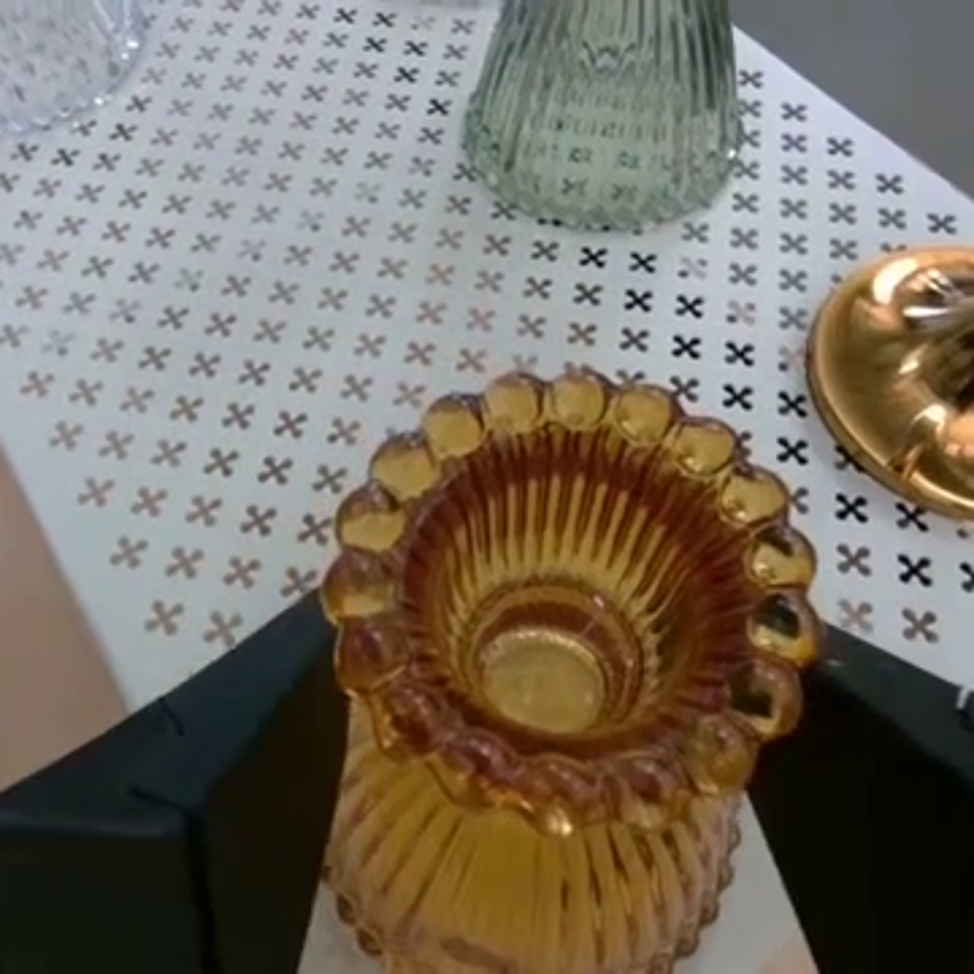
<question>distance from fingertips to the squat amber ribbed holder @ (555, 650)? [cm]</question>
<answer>0.5</answer>
